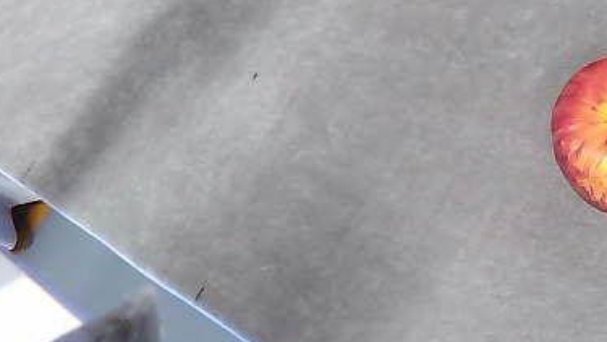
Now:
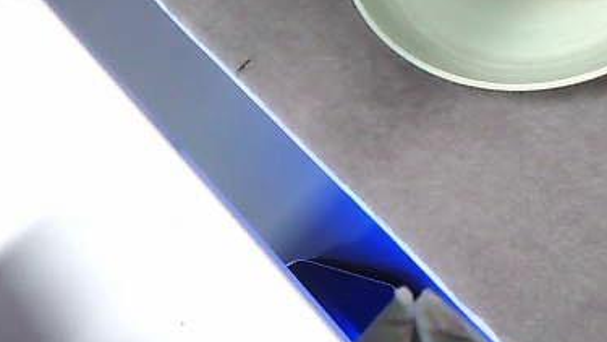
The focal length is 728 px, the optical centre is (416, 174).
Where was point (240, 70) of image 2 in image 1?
[197, 298]
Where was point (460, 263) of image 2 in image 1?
out of view
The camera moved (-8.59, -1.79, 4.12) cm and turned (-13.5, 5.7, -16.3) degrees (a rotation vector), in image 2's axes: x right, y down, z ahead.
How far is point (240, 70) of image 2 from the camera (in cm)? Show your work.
Same point in image 1: (197, 298)
Lens distortion: small
With the camera's turn undone = (197, 298) rotated by (13.5, -5.7, 16.3) degrees = (114, 50)
Disparity in x = 114 − 240 = -126 px
Pixels from centre = 114 − 416 = -302 px
Depth = (focal length × move right − pixels from centre × move ahead) ÷ disparity = (728 × (-8.59) − (-302) × 4.12) ÷ (-126) = (-6253.52 − (-1244.24)) ÷ (-126) = -5009.28 ÷ (-126) = 39.8 cm
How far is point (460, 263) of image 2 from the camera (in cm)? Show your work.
Same point in image 1: out of view, so can't triangulate
Depth ≈ 34.5 cm
